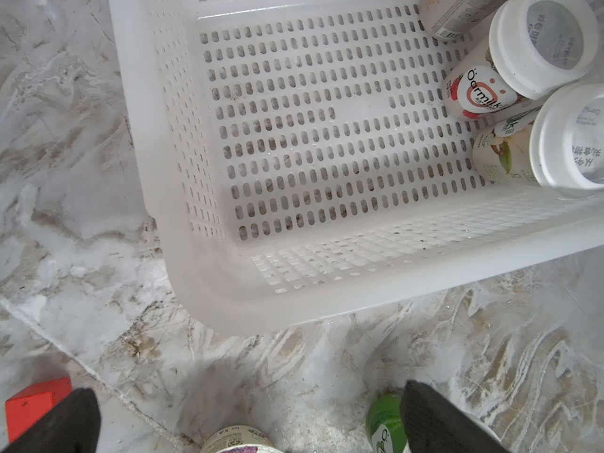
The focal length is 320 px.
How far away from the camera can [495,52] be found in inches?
9.00

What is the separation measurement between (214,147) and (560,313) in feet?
1.087

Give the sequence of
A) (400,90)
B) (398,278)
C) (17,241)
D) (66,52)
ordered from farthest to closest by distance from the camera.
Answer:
(400,90) > (66,52) > (17,241) > (398,278)

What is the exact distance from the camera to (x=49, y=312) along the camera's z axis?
0.204 m

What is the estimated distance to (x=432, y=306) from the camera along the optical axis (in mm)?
289

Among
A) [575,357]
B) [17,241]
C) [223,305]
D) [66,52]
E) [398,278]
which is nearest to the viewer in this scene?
[223,305]

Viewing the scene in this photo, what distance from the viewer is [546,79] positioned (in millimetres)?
223

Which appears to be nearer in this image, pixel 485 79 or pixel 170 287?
pixel 170 287

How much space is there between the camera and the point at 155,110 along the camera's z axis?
0.466 feet

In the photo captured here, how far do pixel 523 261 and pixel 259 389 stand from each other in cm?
18.6

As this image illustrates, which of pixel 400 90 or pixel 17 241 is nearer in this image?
pixel 17 241

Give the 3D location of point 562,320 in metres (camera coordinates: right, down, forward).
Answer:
(0.224, 0.077, 0.322)

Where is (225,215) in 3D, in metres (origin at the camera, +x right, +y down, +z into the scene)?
(-0.062, -0.008, 0.241)

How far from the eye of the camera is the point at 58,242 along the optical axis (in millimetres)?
210

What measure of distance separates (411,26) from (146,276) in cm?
30.6

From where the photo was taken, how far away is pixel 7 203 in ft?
0.663

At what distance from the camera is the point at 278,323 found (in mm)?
148

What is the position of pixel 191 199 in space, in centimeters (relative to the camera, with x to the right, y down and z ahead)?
(-5.9, -1.3, 16.0)

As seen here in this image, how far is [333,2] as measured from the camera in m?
0.280

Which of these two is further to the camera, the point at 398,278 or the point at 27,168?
the point at 27,168

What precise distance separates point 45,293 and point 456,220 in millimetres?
308

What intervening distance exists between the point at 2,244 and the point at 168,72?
17.4cm

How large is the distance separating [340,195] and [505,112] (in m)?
0.142
